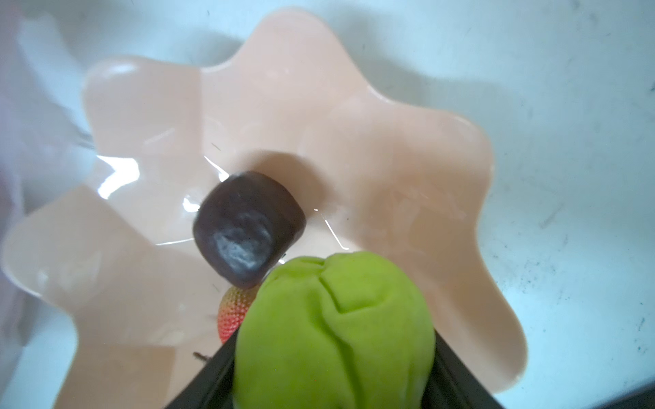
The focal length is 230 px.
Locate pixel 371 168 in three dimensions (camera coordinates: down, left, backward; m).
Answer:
(-0.018, -0.023, -0.141)

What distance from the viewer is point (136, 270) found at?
147mm

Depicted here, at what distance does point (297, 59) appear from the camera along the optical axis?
0.113 m

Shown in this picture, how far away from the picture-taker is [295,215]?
136mm

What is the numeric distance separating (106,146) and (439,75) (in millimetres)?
210

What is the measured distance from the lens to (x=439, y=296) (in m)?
0.129

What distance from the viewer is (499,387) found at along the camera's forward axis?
108mm

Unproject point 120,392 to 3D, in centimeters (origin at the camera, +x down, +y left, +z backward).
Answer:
(10.7, 12.6, -13.6)

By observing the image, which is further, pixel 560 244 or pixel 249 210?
pixel 560 244

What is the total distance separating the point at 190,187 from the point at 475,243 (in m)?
0.174

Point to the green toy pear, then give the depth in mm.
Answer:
(333, 311), 69 mm

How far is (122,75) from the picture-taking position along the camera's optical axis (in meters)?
0.110

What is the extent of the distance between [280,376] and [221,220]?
0.267 ft

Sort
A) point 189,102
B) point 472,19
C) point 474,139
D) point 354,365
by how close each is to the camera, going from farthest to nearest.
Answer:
point 472,19 > point 189,102 > point 474,139 > point 354,365

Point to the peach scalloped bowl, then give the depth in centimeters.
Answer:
[408,159], 12.5 centimeters

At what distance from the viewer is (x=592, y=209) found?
166 millimetres

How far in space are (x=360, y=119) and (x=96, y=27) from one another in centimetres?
21.3

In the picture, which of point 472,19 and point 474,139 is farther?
point 472,19

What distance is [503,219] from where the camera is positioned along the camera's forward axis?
0.168 m
